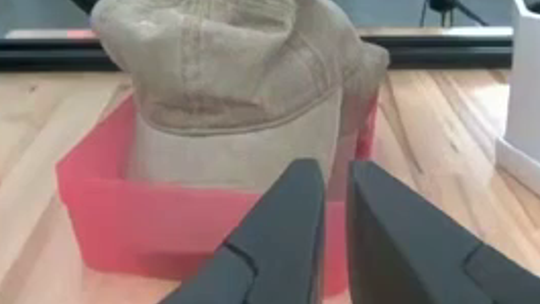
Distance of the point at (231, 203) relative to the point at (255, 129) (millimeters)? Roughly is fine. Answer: Approx. 69 mm.
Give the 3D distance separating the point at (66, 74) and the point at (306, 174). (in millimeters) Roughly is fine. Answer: Approx. 696 mm.
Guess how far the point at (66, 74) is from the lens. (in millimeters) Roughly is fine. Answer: Approx. 747 mm.
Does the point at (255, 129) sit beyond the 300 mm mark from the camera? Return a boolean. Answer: True
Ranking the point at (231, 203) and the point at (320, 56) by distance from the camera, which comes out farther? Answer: The point at (320, 56).
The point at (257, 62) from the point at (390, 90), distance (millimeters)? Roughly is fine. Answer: Approx. 316 mm.
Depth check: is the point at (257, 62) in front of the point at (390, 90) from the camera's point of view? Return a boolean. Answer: True
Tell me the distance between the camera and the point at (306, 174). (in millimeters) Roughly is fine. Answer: Approx. 100 mm.
